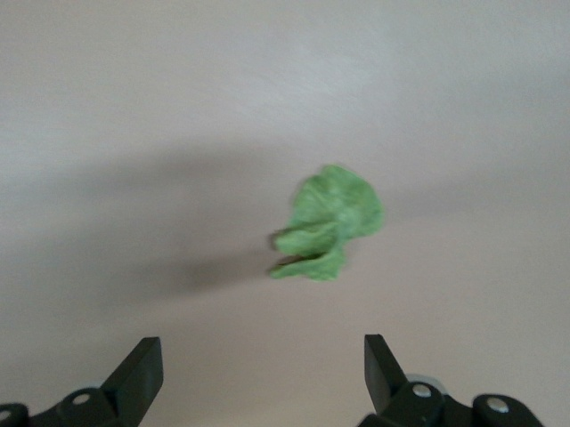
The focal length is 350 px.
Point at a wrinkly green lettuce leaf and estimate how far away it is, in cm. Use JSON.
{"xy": [337, 208], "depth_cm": 31.9}
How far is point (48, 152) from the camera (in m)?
0.297
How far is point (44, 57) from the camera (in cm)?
27.9
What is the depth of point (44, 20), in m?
0.273
